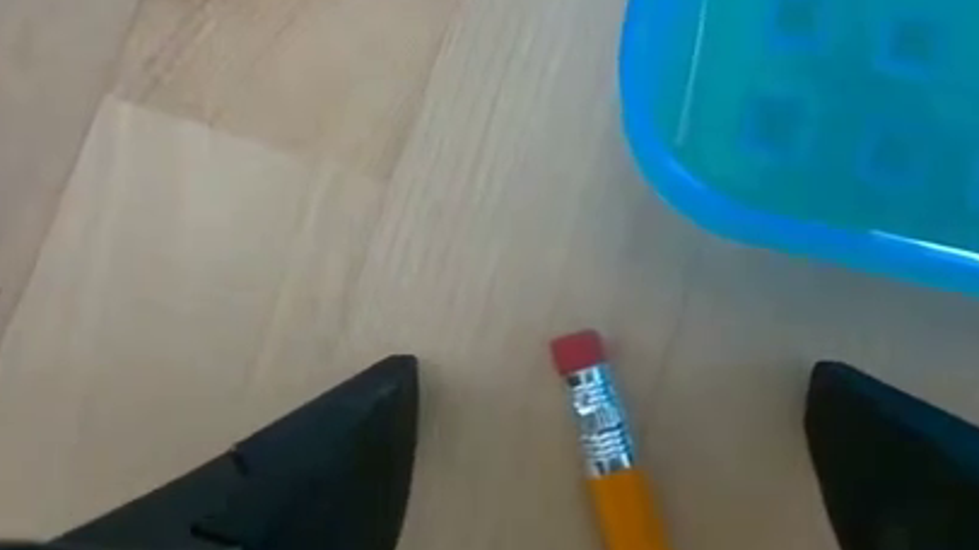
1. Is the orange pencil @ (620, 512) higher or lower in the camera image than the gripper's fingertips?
In the camera image, the orange pencil @ (620, 512) appears lower than the gripper's fingertips.
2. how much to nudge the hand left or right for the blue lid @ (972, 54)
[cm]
5.0 cm right, roughly.
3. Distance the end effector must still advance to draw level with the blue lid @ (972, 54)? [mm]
Something like 16 mm.
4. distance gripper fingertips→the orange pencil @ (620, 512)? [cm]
That's about 1.5 cm.
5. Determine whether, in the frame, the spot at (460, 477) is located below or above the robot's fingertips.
The spot at (460, 477) appears below the robot's fingertips in the frame.
